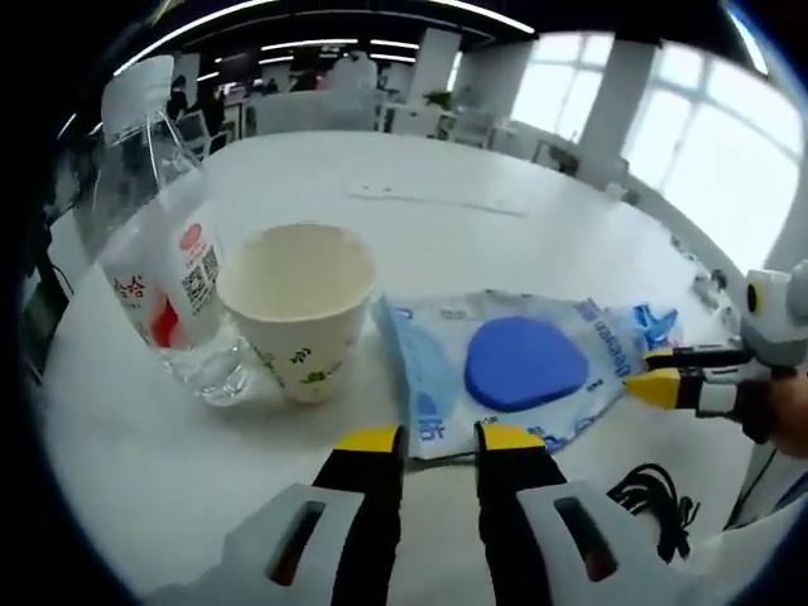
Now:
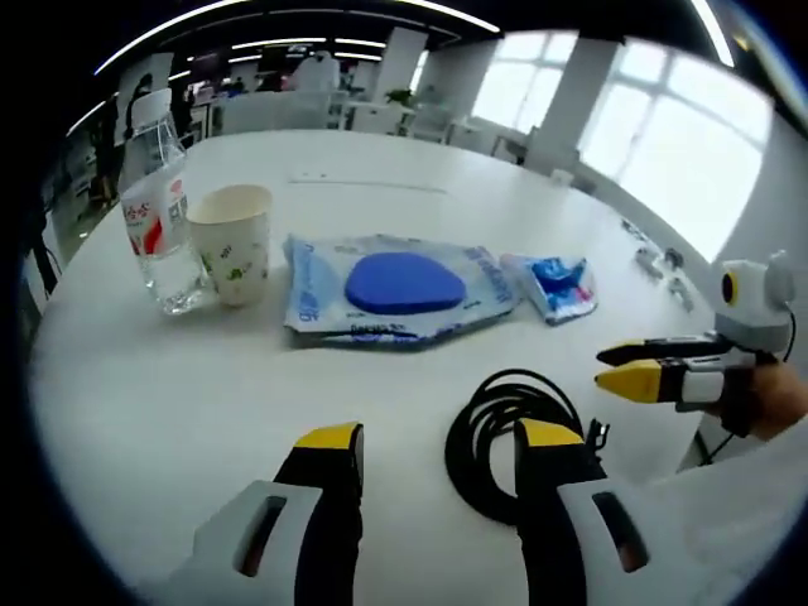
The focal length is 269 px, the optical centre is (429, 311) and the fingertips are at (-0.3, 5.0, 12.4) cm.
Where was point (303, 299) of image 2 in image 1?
[421, 406]
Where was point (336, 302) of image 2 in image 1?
[459, 402]
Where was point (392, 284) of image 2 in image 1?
[518, 368]
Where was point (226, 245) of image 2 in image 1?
[302, 348]
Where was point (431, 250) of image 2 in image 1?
[544, 310]
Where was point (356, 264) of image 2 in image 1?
[472, 339]
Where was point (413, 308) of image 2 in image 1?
[543, 400]
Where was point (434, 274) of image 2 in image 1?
[557, 347]
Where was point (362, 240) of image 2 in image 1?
[471, 299]
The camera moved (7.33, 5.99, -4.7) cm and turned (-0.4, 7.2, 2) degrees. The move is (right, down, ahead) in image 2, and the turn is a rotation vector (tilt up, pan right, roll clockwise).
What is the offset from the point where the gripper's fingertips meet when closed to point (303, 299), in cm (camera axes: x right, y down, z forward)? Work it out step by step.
Match in image 1: (421, 406)
Lens distortion: small
Without the rotation = (421, 406) rotated by (0.4, -7.2, -2) degrees = (390, 406)
Parallax in y = 406 - 299 = 107 px
Pixels from centre = 406 - 311 = 95 px
Depth = (focal length · move down - pixels from centre · move ahead) / parallax = (269 · 5.99 - 95 · (-4.7)) / 107 = (1611.31 - (-446.5)) / 107 = 2057.81 / 107 = 19.2 cm
Right of the camera ≈ -9.7 cm
Down from the camera ≈ -0.9 cm
Offset = (right, down, depth) - fingertips = (-9.7, -0.9, 19.2) - (-0.3, 5.0, 12.4) = (-9.4, -5.9, 6.8) cm
Between the fingers? no
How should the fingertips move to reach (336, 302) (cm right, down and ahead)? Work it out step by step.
Match in image 1: (459, 402)
Lens distortion: small
Without the rotation = (459, 402) rotated by (0.4, -7.2, -2) degrees = (428, 399)
Parallax in y = 399 - 302 = 97 px
Pixels from centre = 399 - 311 = 88 px
Depth = (focal length · move down - pixels from centre · move ahead) / parallax = (269 · 5.99 - 88 · (-4.7)) / 97 = (1611.31 - (-413.6)) / 97 = 2024.91 / 97 = 20.9 cm
Right of the camera ≈ -7.5 cm
Down from the camera ≈ -0.7 cm
Offset = (right, down, depth) - fingertips = (-7.5, -0.7, 20.9) - (-0.3, 5.0, 12.4) = (-7.2, -5.7, 8.5) cm
Between the fingers? no
